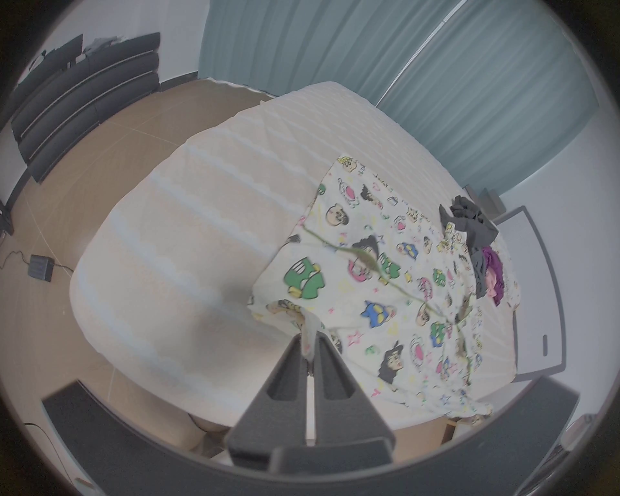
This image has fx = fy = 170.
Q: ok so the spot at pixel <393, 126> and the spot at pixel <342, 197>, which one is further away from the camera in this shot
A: spot at pixel <393, 126>
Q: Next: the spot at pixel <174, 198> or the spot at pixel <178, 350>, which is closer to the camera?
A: spot at pixel <178, 350>
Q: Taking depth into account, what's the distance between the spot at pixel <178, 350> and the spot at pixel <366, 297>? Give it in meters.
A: 0.216
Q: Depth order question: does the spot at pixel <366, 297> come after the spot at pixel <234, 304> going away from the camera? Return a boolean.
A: true
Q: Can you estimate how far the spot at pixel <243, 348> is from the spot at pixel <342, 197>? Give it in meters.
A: 0.269
